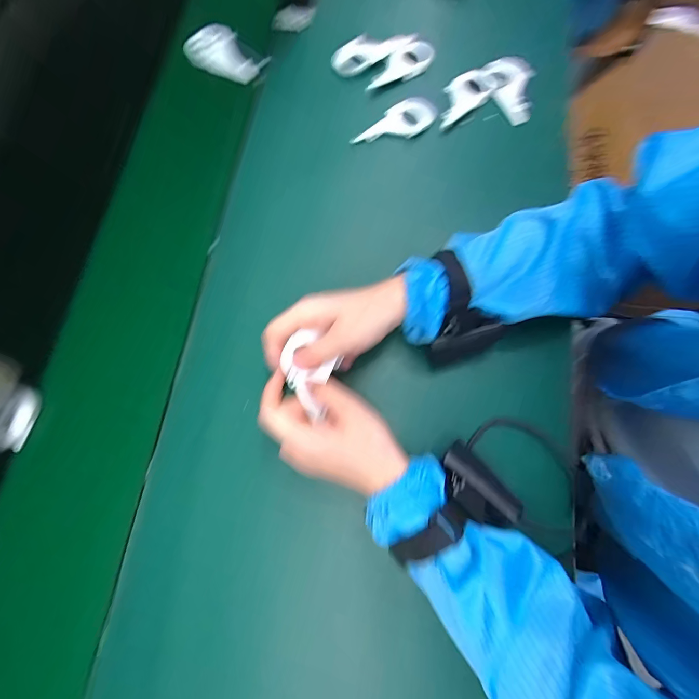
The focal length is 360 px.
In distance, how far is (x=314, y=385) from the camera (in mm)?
305

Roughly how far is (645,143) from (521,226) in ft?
0.334

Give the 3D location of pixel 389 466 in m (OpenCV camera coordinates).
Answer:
(0.031, 0.089, 0.272)

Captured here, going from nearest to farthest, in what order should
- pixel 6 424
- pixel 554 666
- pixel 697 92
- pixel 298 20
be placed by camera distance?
1. pixel 554 666
2. pixel 6 424
3. pixel 298 20
4. pixel 697 92

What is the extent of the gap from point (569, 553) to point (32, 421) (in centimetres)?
51.3

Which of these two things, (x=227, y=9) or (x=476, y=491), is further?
(x=227, y=9)

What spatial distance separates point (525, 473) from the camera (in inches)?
12.77

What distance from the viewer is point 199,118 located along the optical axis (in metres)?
0.549

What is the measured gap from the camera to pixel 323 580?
2.307 ft

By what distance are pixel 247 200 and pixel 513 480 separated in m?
0.619

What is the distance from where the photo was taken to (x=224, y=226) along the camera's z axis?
70.4 centimetres

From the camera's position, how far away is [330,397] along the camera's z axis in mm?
287

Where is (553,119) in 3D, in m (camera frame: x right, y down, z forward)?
(0.361, -0.406, 0.630)

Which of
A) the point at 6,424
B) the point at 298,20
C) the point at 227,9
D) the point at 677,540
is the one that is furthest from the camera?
the point at 227,9

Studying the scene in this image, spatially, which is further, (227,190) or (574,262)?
(227,190)

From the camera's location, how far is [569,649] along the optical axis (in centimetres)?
23.9

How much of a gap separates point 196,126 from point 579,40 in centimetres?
97.4

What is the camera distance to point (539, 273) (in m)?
0.316

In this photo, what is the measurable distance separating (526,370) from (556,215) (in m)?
0.202

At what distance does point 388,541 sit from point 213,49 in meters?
0.587

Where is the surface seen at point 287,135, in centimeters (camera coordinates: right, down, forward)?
(-9.2, -31.9, 53.0)

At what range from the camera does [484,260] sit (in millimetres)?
316

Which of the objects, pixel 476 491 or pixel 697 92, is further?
pixel 697 92
